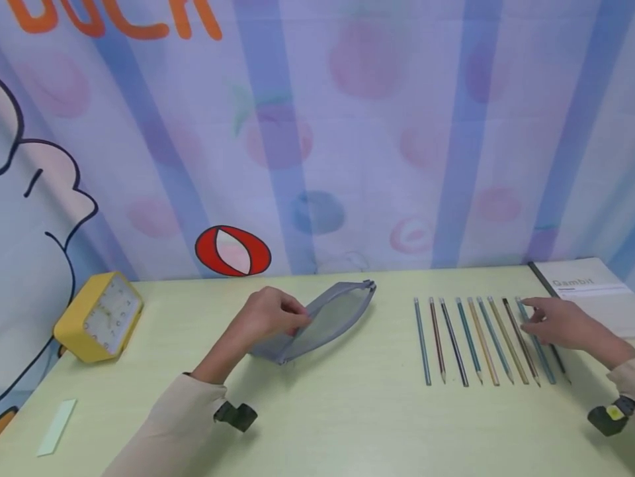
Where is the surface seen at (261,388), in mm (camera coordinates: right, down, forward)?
(-80, 241, 506)

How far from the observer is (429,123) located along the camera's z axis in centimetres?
50.4

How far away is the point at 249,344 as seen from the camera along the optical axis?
0.417m

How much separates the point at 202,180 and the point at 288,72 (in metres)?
0.232

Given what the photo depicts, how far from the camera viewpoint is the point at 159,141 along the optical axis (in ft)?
1.776

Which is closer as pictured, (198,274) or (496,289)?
(496,289)

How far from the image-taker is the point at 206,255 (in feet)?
2.243

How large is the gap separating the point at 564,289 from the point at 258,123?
24.90 inches

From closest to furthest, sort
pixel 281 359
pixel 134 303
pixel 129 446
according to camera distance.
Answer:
pixel 129 446 < pixel 281 359 < pixel 134 303

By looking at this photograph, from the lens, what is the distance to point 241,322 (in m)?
0.434

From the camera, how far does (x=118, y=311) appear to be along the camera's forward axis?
621 millimetres

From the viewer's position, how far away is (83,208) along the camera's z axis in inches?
24.95

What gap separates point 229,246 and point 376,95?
396 mm

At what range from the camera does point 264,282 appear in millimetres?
717

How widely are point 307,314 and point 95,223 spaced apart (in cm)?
43.0

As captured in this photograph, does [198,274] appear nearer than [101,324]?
No

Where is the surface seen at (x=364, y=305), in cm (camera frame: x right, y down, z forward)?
(8.0, 12.6, 57.3)

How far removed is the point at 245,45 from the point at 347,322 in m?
0.463

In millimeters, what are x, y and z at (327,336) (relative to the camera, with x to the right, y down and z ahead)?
(16, 167, 528)

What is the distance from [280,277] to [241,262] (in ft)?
0.288

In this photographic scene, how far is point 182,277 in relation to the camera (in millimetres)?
727

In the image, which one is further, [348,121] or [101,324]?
[101,324]

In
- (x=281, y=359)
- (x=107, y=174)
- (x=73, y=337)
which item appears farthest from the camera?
(x=107, y=174)
